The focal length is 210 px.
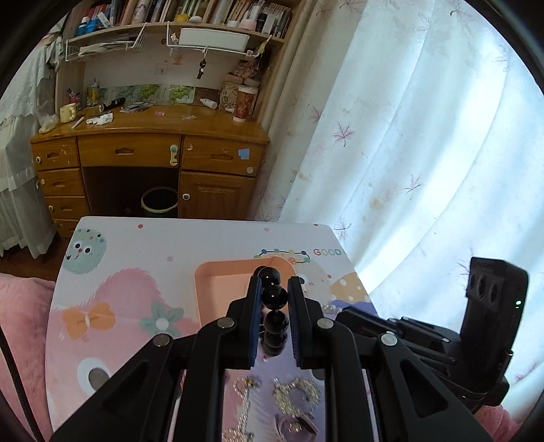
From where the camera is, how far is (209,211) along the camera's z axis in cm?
96.4

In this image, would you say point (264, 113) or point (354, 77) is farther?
point (264, 113)

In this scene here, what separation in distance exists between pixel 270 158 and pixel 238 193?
0.734 ft

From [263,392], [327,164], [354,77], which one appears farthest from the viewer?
[327,164]

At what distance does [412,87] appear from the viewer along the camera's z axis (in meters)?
0.274

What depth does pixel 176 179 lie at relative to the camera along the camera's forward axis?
817mm

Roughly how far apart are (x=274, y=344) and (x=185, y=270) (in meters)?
0.288

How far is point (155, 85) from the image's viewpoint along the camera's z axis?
2.813 ft

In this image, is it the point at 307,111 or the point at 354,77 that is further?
the point at 307,111

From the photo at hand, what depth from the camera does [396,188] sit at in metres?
0.368

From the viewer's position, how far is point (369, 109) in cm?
41.4

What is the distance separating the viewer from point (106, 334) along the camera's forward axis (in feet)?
0.720

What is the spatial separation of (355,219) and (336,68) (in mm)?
404

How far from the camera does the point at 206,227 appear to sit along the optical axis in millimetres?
449

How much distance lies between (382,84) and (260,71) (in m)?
0.812

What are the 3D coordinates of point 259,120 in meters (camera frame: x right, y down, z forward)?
(-0.058, -0.546, 0.941)

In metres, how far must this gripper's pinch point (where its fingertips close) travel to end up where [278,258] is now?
0.254

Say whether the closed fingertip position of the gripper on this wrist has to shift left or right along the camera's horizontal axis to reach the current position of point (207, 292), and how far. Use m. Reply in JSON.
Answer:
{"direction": "left", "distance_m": 0.108}

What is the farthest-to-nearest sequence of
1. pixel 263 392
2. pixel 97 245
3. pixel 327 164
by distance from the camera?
pixel 327 164 → pixel 97 245 → pixel 263 392

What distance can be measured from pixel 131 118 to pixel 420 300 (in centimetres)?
112.2

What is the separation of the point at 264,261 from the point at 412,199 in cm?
34.2

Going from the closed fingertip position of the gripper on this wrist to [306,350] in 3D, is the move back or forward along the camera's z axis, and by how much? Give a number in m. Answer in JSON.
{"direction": "back", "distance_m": 0.064}

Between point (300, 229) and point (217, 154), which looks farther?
point (217, 154)

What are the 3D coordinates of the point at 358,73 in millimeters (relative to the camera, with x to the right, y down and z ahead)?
(208, -375, 362)

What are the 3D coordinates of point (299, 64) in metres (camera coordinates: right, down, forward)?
(0.104, -0.615, 0.593)

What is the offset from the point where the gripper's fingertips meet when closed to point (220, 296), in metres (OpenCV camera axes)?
(-0.087, 0.079, 0.209)

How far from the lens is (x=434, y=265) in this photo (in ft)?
0.908
